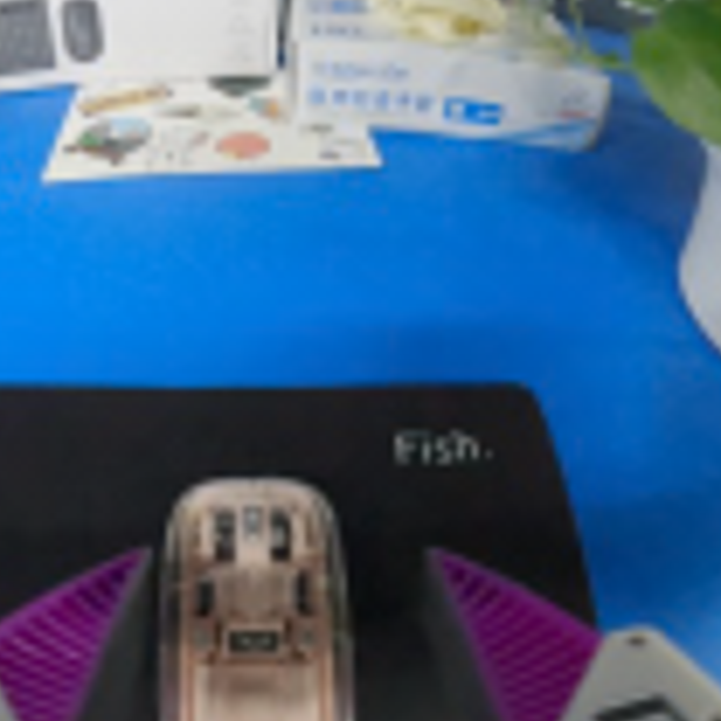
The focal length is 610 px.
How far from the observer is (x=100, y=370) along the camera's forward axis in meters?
0.25

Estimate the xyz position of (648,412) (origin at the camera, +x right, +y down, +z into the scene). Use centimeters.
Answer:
(14.1, 2.7, 27.2)

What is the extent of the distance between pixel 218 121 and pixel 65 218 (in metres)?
0.13

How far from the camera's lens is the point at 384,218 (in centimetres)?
33.5

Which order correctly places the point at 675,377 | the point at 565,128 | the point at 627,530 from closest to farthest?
the point at 627,530, the point at 675,377, the point at 565,128

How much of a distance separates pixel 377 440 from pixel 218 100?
0.945 ft

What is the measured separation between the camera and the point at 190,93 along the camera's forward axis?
1.324 feet

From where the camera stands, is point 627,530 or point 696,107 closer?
point 696,107

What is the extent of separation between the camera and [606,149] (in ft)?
1.40

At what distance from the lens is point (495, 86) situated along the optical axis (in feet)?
1.23

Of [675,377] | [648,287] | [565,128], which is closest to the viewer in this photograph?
[675,377]

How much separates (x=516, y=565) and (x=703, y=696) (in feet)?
0.45

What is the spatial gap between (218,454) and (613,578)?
16.7 centimetres

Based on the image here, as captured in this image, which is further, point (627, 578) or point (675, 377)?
point (675, 377)

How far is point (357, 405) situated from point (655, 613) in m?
0.16

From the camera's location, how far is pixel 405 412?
25.3cm

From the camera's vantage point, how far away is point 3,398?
228 millimetres

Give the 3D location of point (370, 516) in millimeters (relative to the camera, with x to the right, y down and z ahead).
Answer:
(5, 58, 223)

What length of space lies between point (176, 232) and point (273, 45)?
19.8 cm

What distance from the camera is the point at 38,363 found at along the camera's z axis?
0.24m

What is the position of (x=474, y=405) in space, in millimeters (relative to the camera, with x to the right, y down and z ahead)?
(50, 20, 261)

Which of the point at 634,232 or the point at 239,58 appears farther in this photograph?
the point at 239,58

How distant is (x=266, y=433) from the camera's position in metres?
0.24
